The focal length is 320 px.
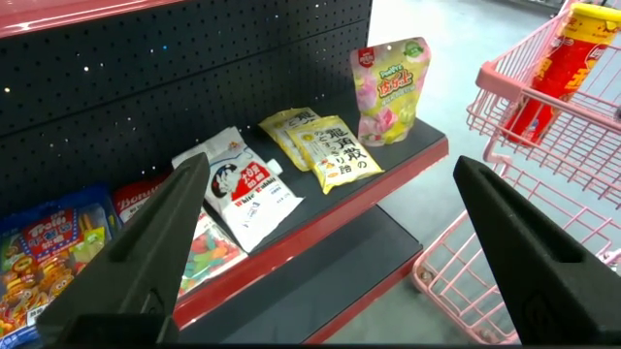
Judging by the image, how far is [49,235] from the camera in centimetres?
47.7

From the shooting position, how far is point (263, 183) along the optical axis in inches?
21.46

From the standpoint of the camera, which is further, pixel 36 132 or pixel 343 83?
pixel 343 83

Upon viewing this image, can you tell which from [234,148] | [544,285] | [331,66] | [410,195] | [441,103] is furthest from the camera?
[441,103]

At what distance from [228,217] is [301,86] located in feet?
1.23

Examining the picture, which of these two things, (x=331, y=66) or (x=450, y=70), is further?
(x=450, y=70)

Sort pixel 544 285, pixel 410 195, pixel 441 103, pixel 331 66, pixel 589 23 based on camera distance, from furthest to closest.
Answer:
pixel 441 103 > pixel 410 195 > pixel 331 66 > pixel 589 23 > pixel 544 285

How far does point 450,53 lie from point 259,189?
2128 mm

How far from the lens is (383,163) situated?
0.63 meters

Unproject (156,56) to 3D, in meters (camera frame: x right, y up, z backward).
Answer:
(-0.252, 0.208, -0.513)

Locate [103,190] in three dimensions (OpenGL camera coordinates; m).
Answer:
(-0.366, -0.014, -0.553)

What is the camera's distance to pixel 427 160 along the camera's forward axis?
0.66 m

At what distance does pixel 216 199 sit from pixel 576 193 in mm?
1489

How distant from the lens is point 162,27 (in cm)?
49.4

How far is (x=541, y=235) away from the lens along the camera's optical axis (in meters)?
0.09

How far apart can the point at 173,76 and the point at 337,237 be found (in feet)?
2.03

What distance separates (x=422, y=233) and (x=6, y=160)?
1.06 m

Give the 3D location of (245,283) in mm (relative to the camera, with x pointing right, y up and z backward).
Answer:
(-102, -159, -495)

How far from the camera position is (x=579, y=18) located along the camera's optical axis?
413 millimetres

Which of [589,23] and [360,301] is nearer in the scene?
[589,23]

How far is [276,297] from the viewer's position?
32.47 inches

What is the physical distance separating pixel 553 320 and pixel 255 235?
45.9cm

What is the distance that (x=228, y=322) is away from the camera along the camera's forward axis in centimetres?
78.2
